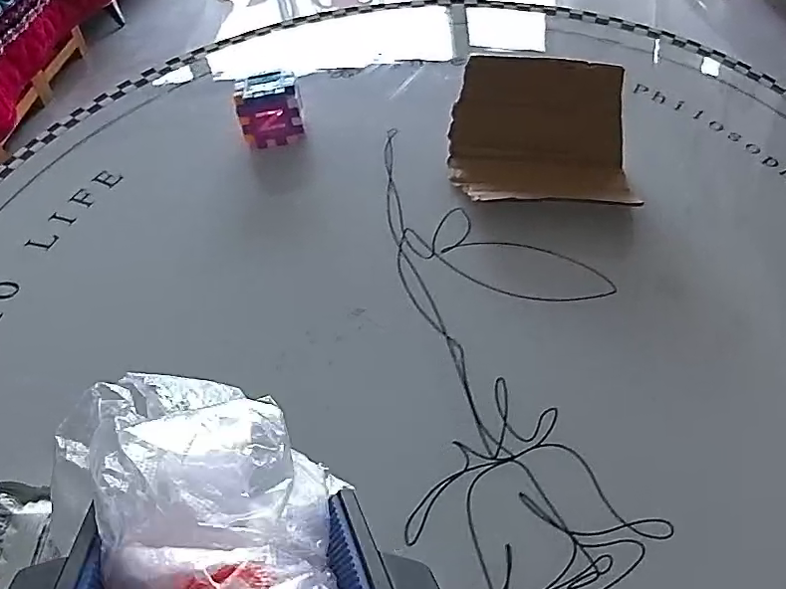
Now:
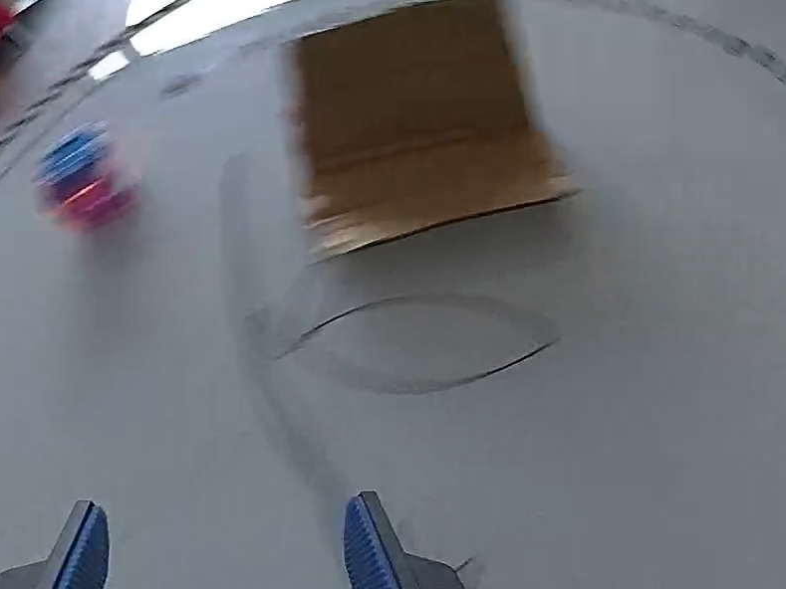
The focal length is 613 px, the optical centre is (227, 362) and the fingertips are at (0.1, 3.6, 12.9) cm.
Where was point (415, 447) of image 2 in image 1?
[518, 332]
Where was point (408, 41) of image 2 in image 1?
[549, 81]
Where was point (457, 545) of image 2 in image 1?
[542, 399]
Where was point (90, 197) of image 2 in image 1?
[271, 120]
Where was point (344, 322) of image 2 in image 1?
[475, 246]
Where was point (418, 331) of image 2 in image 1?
[523, 264]
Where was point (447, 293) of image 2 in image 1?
[546, 247]
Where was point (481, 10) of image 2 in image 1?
[610, 76]
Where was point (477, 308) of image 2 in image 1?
[564, 260]
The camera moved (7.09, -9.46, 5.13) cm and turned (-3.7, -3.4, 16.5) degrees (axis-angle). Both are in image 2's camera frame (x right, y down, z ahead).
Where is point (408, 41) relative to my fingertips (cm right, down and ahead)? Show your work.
Match in image 1: (549, 81)
Lens distortion: too large to triangulate
Depth by eye ≈ 20.4 cm
Right of the camera ≈ 7.0 cm
Down from the camera ≈ -12.3 cm
From the fingertips = (right, down, depth) − fingertips = (7.0, -12.3, 20.4) − (0.1, 3.6, 12.9) = (6.9, -15.9, 7.5) cm
If I closed now, would that point be between the fingertips? no
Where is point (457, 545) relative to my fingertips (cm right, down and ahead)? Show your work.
Match in image 1: (542, 399)
Lens distortion: too large to triangulate
Depth by eye ≈ 16.5 cm
Right of the camera ≈ 6.8 cm
Down from the camera ≈ 5.4 cm
From the fingertips = (right, down, depth) − fingertips = (6.8, 5.4, 16.5) − (0.1, 3.6, 12.9) = (6.7, 1.8, 3.6) cm
If I closed now, would that point be between the fingertips? no
